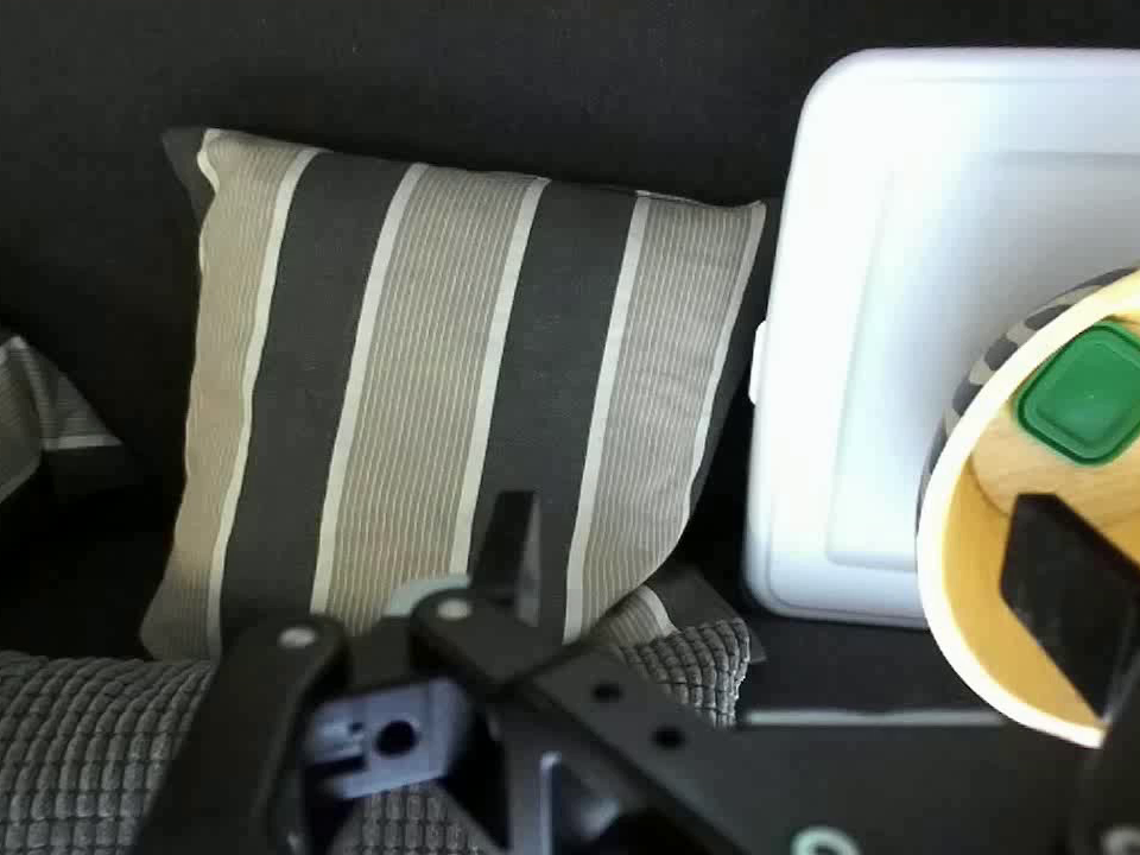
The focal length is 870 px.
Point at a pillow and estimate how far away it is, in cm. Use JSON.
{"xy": [475, 328], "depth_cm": 58.9}
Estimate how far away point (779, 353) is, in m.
0.623
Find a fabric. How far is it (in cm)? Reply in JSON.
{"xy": [6, 746], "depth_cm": 42.8}
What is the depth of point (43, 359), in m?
0.774
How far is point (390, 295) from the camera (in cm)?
59.4
